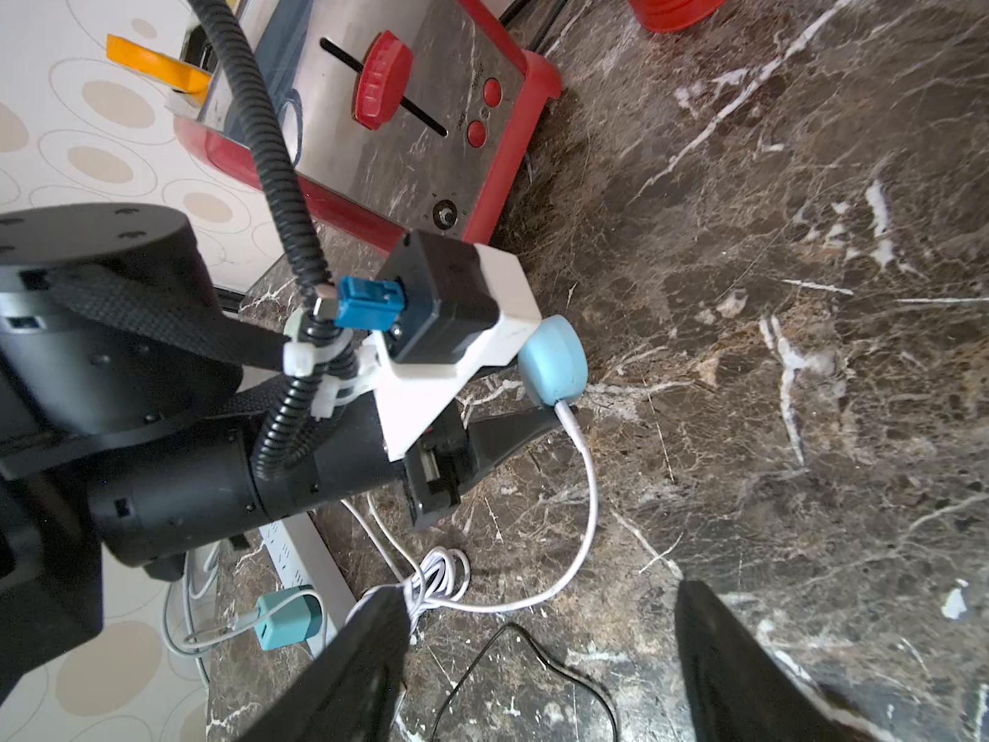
Tell me whether the jaws would still fall short of the case once pushed 300 millimeters along their axis. Answer in JSON.
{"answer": false}
Give the horizontal offset in the image from the fingertips to the case. Answer in mm. No need to be exact. Answer in JSON. Count right as positive.
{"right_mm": 5}
